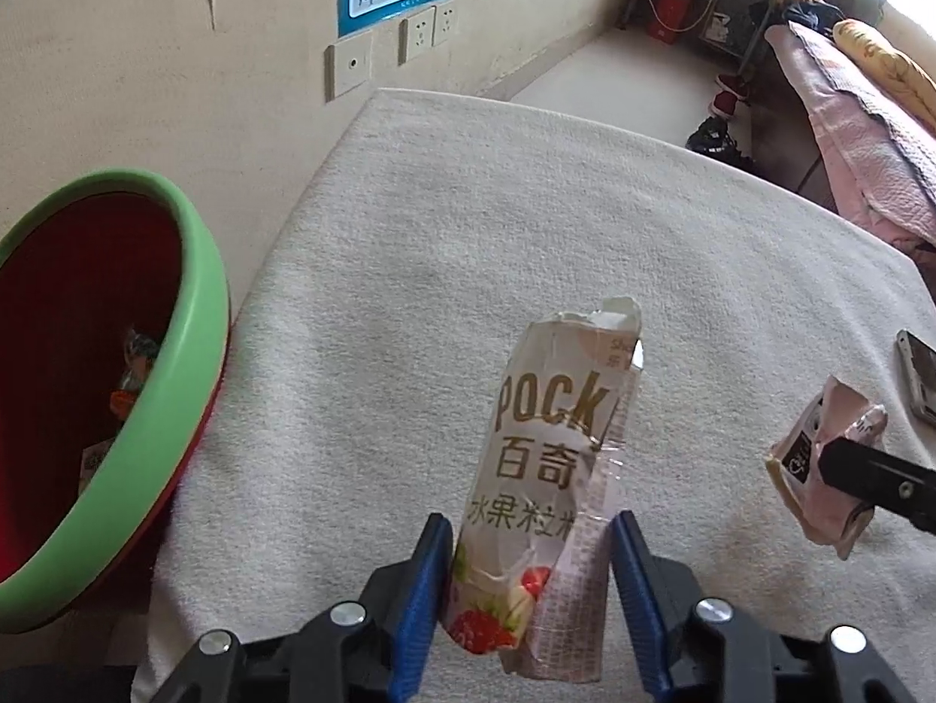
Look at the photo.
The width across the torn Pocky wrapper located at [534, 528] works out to 3.2 cm.
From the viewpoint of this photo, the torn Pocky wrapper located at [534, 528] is 9.8 cm away.
